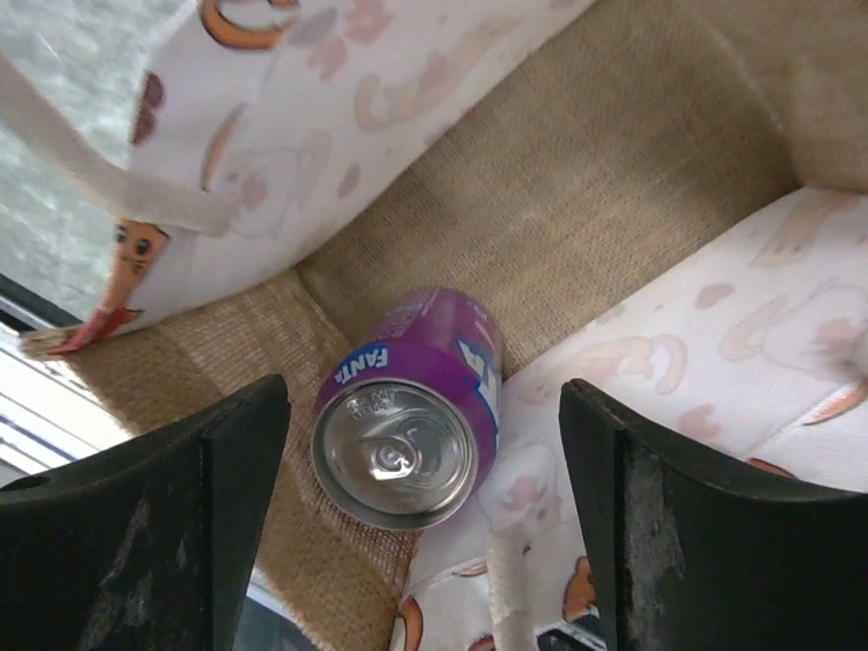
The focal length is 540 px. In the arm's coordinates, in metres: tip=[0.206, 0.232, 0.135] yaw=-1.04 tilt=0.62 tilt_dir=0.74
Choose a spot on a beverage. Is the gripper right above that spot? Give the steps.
Beverage: pixel (407, 407)
Going straight down, the gripper lands at: (448, 347)
Gap right in the picture ≈ -0.010 m
Gap up in the picture ≈ -0.013 m
Picture right, in the arm's axes = (cos(yaw), sin(yaw)) = (cos(-1.04), sin(-1.04)) = (0.506, -0.862)
Picture up, in the arm's axes = (-sin(yaw), cos(yaw)) = (0.862, 0.506)
Move = gap right × picture right + gap up × picture up = -0.010 × (0.506, -0.862) + (-0.013) × (0.862, 0.506) = (-0.016, 0.002) m
Goal = tip + move = (0.206, 0.232) + (-0.016, 0.002) = (0.190, 0.234) m
Length of the move = √((-0.016)² + 0.002²) = 0.016 m
Lined up (within 0.02 m)? 0.016 < 0.02, so yes
